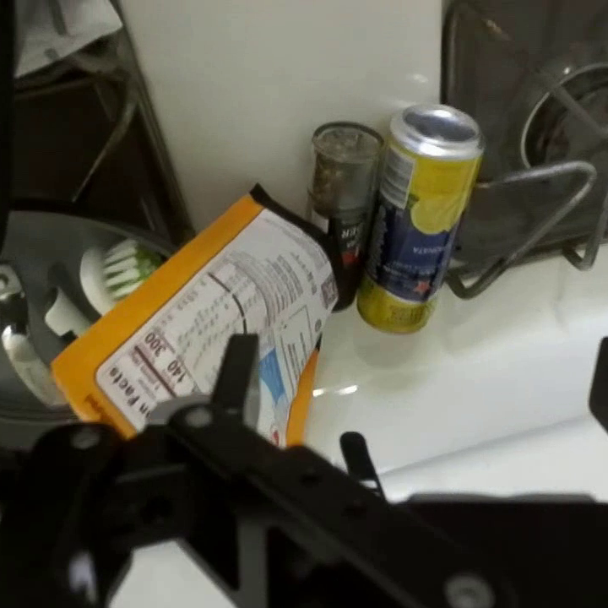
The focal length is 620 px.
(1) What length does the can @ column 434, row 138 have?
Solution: 6.0 inches
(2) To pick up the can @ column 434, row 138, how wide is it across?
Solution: 2.0 inches
